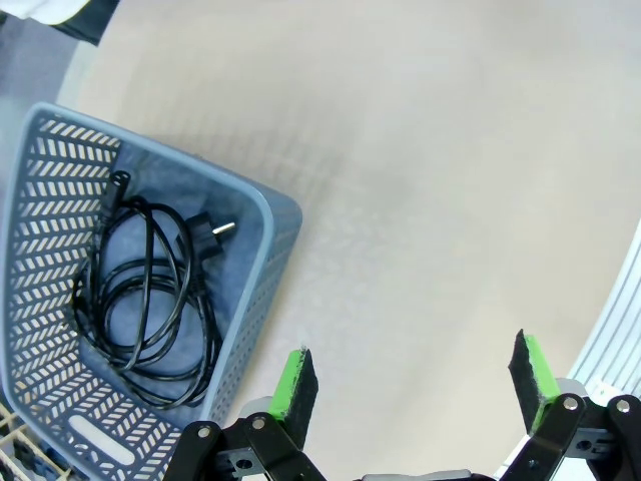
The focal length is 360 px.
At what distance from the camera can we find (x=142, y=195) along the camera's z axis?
318mm

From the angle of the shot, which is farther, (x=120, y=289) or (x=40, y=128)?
(x=120, y=289)

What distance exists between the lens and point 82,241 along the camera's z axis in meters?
0.315

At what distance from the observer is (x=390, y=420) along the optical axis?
313 mm

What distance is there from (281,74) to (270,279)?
0.582ft

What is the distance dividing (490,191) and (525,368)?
20.1 centimetres

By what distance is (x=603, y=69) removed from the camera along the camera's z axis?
0.243 metres

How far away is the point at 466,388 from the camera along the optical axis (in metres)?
0.299

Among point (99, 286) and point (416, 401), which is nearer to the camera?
point (416, 401)

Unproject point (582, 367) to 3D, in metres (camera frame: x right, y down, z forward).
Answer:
(0.256, 0.119, 0.275)

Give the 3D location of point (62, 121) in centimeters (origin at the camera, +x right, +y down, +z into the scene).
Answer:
(-20.3, -9.7, 22.2)

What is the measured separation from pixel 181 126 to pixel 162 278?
0.143 meters

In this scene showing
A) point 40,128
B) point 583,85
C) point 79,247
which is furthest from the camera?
point 79,247

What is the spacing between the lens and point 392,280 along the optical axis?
298 millimetres

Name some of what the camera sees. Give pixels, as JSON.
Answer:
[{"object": "coiled cable", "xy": [145, 300]}]

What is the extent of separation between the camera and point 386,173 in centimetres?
28.8

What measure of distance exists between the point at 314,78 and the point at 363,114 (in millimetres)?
52

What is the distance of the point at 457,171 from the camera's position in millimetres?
279
